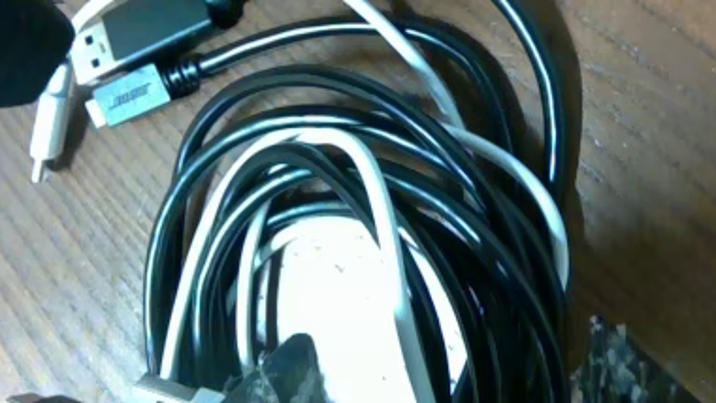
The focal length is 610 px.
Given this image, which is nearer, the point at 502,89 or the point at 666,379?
the point at 666,379

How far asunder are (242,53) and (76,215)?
6.8 centimetres

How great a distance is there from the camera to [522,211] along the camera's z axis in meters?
0.114

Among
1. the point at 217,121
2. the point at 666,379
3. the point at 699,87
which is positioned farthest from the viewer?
the point at 217,121

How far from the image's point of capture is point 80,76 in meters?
0.153

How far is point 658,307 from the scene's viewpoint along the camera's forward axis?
10.7 cm

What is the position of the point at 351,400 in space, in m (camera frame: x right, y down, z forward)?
(-0.001, 0.043, 0.136)

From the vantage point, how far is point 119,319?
16.6 cm

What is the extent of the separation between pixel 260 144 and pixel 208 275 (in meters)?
0.033

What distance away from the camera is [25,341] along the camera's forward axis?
0.182 meters

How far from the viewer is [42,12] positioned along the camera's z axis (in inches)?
3.34

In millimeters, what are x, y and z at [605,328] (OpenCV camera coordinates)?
(44, 22, 104)

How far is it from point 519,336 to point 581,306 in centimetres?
1.6

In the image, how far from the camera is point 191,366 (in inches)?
5.58

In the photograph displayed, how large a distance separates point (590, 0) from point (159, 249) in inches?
4.24

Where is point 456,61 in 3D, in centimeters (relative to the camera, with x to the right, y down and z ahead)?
(2.0, -2.8, 11.8)

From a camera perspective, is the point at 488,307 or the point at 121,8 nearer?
the point at 488,307

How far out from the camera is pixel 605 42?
0.357 ft

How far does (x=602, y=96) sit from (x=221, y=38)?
88mm

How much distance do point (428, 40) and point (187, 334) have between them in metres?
0.083

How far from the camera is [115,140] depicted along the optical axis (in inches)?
6.44

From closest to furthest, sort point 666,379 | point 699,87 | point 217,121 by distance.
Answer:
point 666,379, point 699,87, point 217,121
